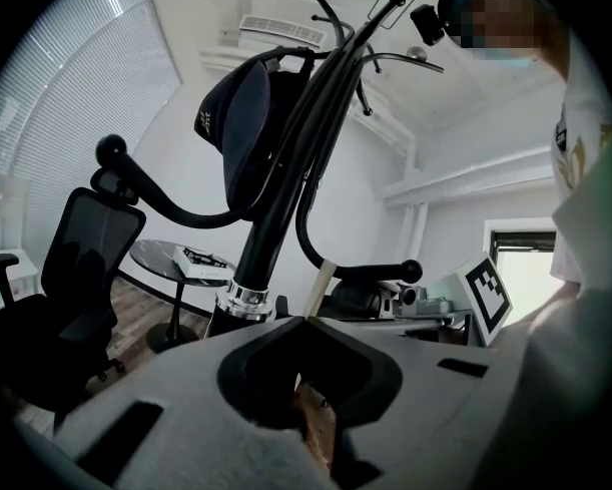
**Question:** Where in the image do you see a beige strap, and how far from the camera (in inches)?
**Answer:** column 324, row 282, 4.6 inches

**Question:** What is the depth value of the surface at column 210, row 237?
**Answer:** Around 53.2 inches

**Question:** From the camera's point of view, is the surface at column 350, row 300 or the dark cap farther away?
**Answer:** The surface at column 350, row 300

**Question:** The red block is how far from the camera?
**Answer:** No red block in view

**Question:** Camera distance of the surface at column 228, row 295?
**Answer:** Around 4.6 inches

